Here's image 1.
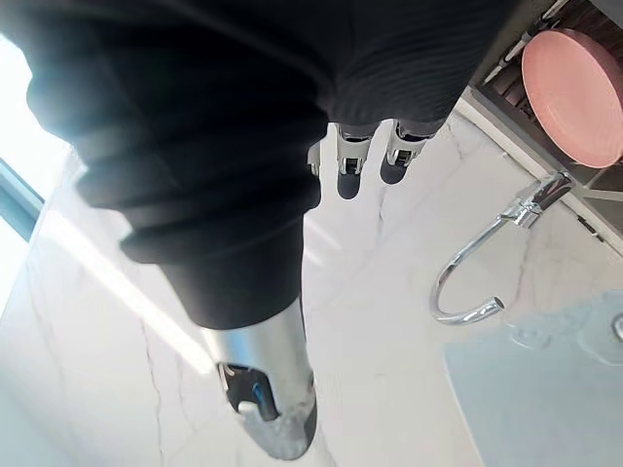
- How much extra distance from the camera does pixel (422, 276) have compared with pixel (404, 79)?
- The depth gap between pixel (404, 79) and the farther pixel (422, 276) is 51.5 cm.
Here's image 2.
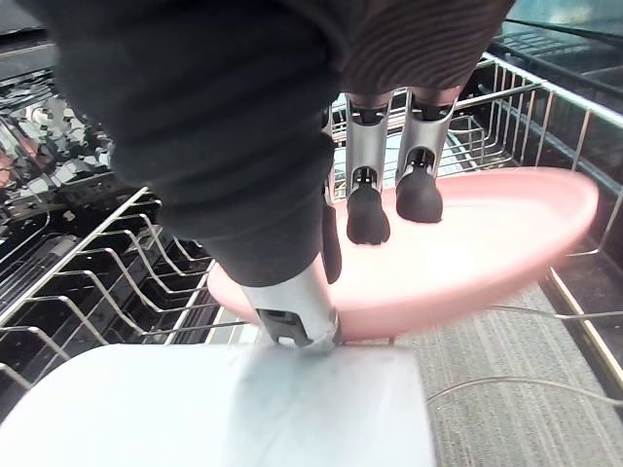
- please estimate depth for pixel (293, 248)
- Pixel (293, 248) appears at a camera distance of 7.2 cm.
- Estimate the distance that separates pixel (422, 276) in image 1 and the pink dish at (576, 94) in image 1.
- The vector from pixel (422, 276) in image 1 to the pink dish at (576, 94) in image 1 has a length of 36.0 cm.
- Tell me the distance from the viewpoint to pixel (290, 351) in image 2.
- Relative to the camera, pixel (290, 351) in image 2 sits at a depth of 10.5 cm.
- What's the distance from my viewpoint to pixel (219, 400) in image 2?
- Looking through the camera, pixel (219, 400) in image 2 is about 9.7 cm away.
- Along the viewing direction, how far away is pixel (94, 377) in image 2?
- From the lens, pixel (94, 377) in image 2 is about 12.7 cm away.
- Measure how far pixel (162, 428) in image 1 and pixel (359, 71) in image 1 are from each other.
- The distance from pixel (162, 428) in image 1 to pixel (359, 71) in image 1 is 93.4 cm.
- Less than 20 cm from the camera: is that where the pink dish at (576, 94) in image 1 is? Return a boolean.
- False
